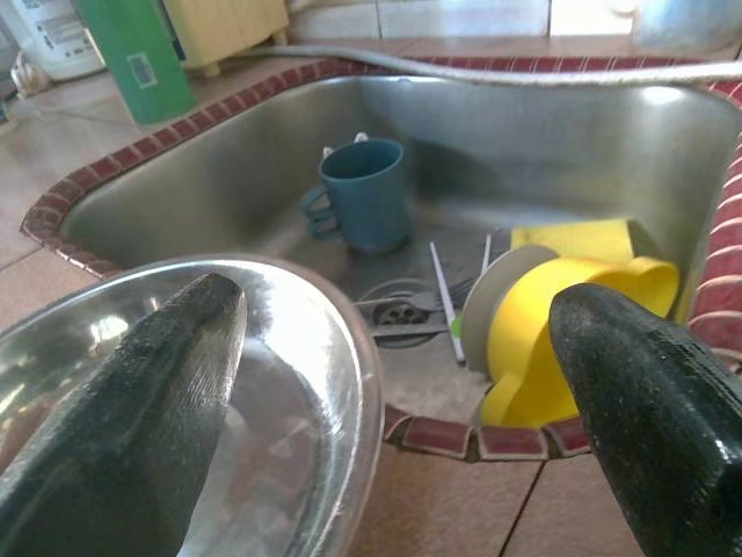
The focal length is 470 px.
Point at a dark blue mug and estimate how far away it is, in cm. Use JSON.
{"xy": [361, 193], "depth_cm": 42.4}
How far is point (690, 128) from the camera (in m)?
0.309
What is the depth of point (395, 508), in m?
0.120
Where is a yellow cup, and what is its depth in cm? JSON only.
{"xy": [524, 331], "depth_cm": 25.5}
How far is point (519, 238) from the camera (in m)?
0.417
